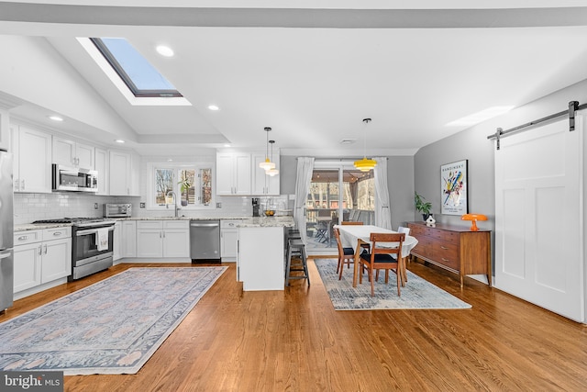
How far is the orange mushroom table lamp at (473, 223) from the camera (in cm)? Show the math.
Edge pixels: (461, 219), (488, 219)
True size ≈ 37.9 cm
Apparent size = 488 - 461 = 27 px
Focal length ≈ 280 px
Depth = focal length * true size / apparent size = 280 * 37.9 / 27 = 393.0 cm
